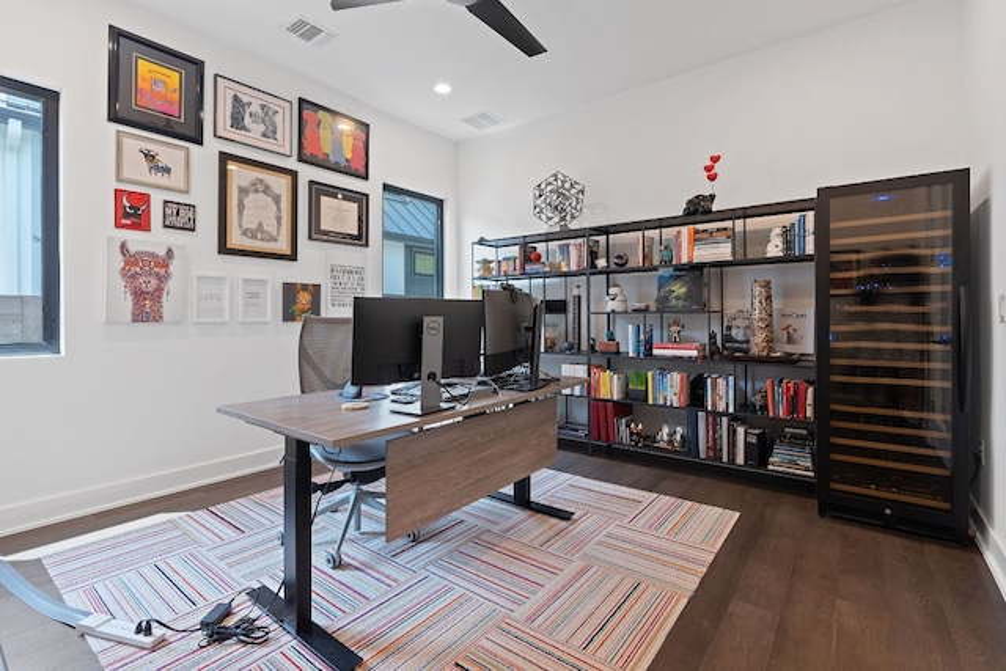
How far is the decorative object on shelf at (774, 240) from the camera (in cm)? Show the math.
Endpoints: (775, 227), (774, 257)
Physical size ≈ 20.2 cm
Apparent size = sqrt((775 - 774)^2 + (257 - 227)^2) = 30 px
Focal length ≈ 480 px
Depth = focal length * physical size / apparent size = 480 * 20.2 / 30 = 323.2 cm
